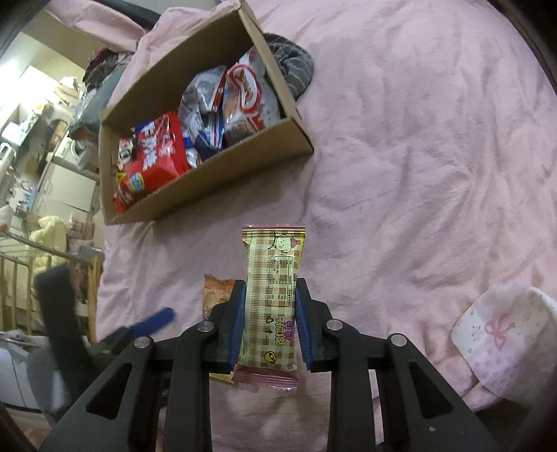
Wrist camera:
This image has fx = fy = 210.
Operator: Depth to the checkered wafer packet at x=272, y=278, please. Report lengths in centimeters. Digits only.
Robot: 11.2
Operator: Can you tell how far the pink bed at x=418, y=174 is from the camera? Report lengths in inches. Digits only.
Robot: 5.9
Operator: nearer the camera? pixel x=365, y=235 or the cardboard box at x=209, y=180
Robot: pixel x=365, y=235
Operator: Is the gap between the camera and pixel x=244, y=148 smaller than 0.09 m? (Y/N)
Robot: N
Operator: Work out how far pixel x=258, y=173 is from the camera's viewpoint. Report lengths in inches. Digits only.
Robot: 9.5
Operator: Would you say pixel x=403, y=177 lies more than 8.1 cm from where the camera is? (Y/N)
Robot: Y
